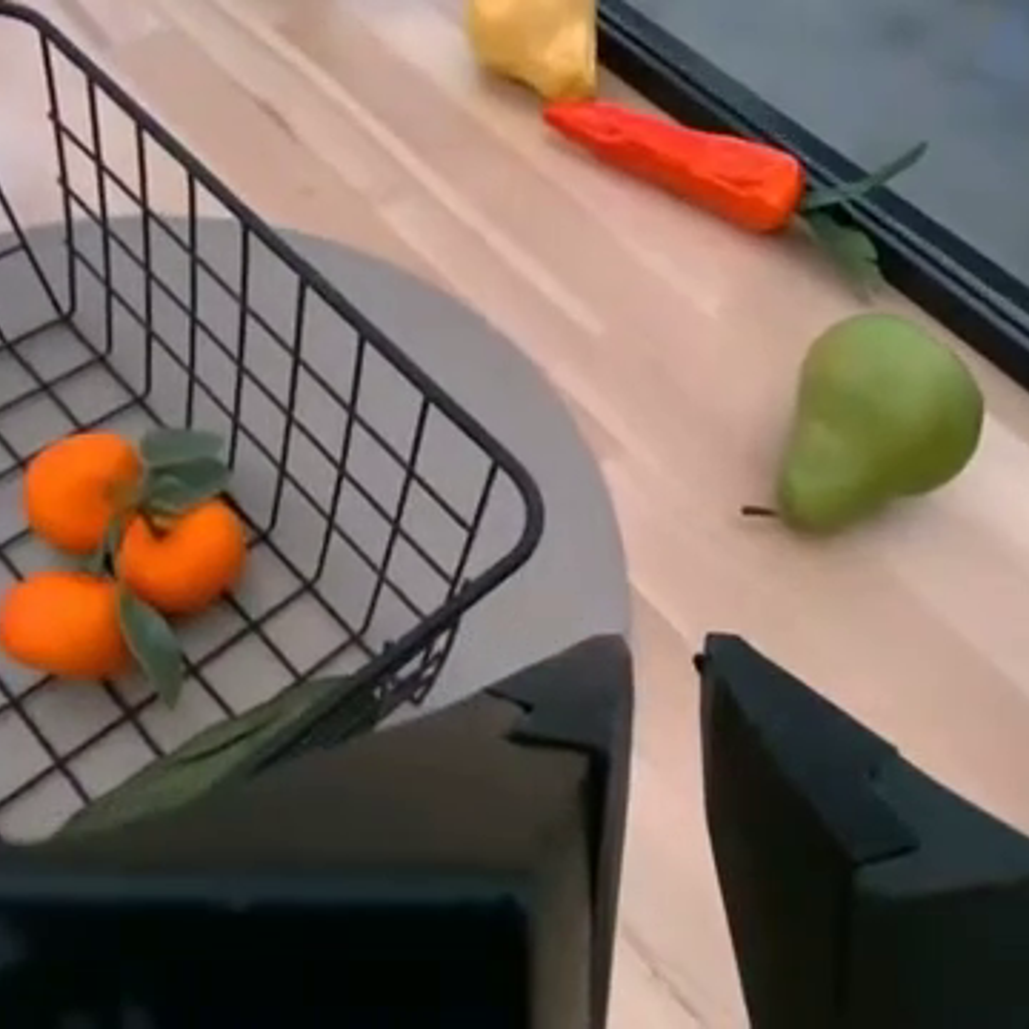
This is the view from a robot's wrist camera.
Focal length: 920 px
**Question:** Between the orange at (x=181, y=558) and the green pear, which is nearer the lens?
**Answer:** The orange.

**Question:** I'm wondering whether the green pear is less wide than 4 inches. Answer yes or no.
**Answer:** Yes.

**Question:** What width must the gripper clear to close on the orange at (x=181, y=558)?
**Answer:** 1.8 inches.

